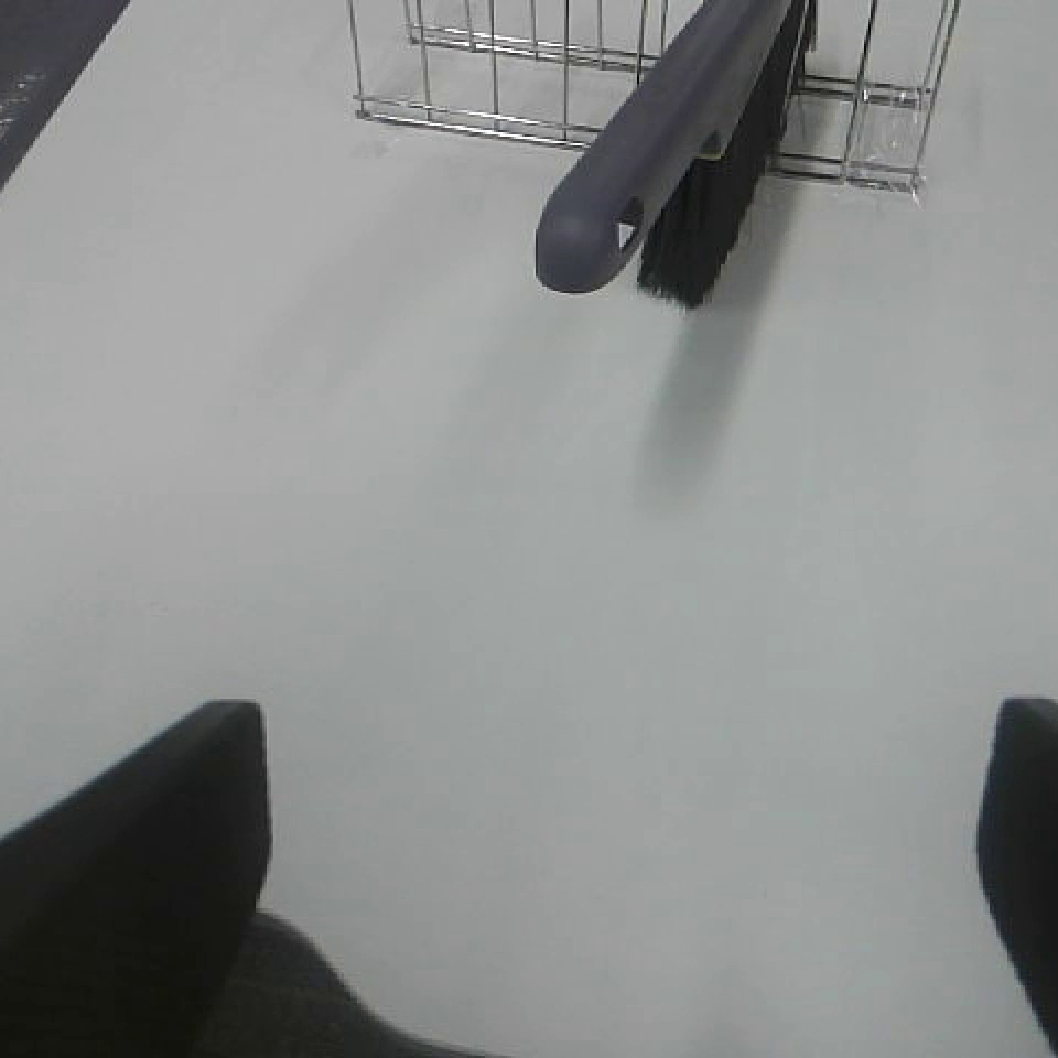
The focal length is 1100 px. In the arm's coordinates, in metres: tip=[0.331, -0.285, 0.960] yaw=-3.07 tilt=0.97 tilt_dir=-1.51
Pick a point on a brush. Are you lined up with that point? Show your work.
Brush: at (660, 133)
Going straight down, the gripper lands: below the image
Gap right in the image ≈ 0.018 m
Gap up in the image ≈ 0.262 m
Image right, in the arm's axes = (cos(yaw), sin(yaw)) = (cos(-3.07), sin(-3.07)) = (-0.997, -0.072)
Image up, in the arm's axes = (-sin(yaw), cos(yaw)) = (0.072, -0.997)
Move = gap right × image right + gap up × image up = 0.018 × (-0.997, -0.072) + 0.262 × (0.072, -0.997) = (0.001, -0.263) m
Target = tip + move = (0.331, -0.285) + (0.001, -0.263) = (0.332, -0.548) m
Distance to move = √(0.001² + (-0.263)²) = 0.263 m
Lined up (within 0.02 m)? 0.263 ≥ 0.02, so no
